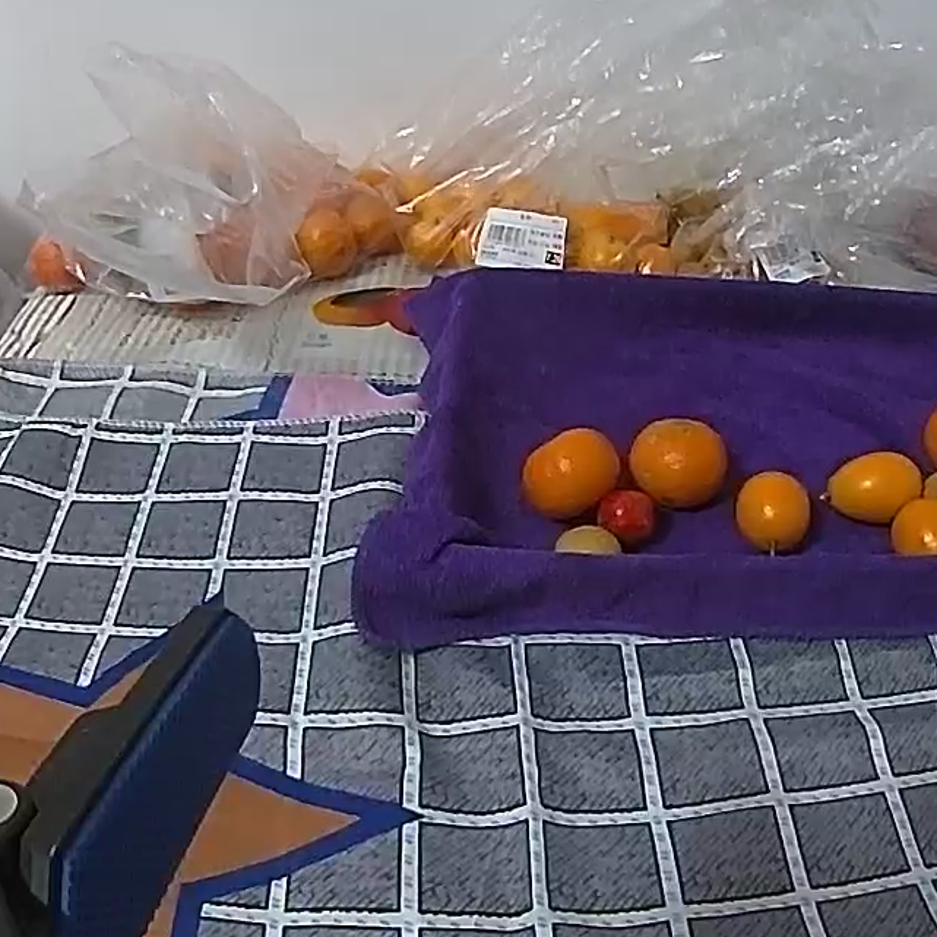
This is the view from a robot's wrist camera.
Of the purple towel located at [759, 364] and the small red fruit located at [623, 515], the one with the larger depth is the purple towel.
Measured across, the orange located at [678, 459] comes to 43 millimetres.
